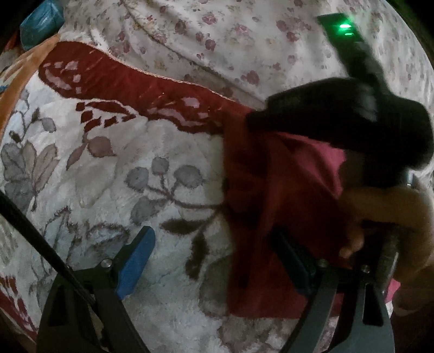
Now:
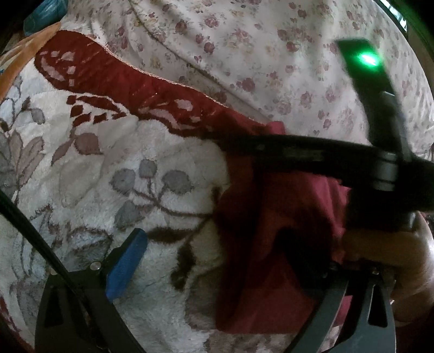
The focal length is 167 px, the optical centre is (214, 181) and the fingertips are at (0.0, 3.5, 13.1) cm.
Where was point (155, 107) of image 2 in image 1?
[163, 107]
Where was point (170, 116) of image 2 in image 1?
[178, 114]
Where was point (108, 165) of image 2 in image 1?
[122, 165]
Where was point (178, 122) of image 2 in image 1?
[187, 119]
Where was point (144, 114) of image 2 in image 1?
[153, 115]
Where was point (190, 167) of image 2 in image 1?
[200, 162]
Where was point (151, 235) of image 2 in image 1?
[166, 227]
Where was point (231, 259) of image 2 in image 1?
[241, 247]
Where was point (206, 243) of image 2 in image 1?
[218, 233]
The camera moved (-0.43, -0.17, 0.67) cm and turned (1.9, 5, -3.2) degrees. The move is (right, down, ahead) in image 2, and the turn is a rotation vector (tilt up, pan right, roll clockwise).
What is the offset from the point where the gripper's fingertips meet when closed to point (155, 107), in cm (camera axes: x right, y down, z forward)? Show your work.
Same point in image 1: (163, 107)
Lens distortion: too large to triangulate
Depth ≈ 18.9 cm
Right of the camera ≈ -7.6 cm
Down from the camera ≈ -9.4 cm
From the fingertips = (right, down, depth) - fingertips = (-7.6, -9.4, 18.9) - (0.0, 3.5, 13.1) = (-7.6, -12.9, 5.8) cm
Would the fingertips close on that exact spot? no
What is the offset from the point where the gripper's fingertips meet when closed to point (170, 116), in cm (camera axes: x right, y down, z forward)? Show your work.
Same point in image 1: (178, 114)
Lens distortion: small
Corrected for the turn = (178, 114) rotated by (-1.9, -5, 3.2) degrees = (167, 117)
Shift in x = 167 - 170 = -3 px, too small to triangulate
Depth ≈ 18.3 cm
Right of the camera ≈ -5.3 cm
Down from the camera ≈ -7.8 cm
From the fingertips = (right, down, depth) - fingertips = (-5.3, -7.8, 18.3) - (0.0, 3.5, 13.1) = (-5.3, -11.3, 5.2) cm
Would the fingertips close on that exact spot? no
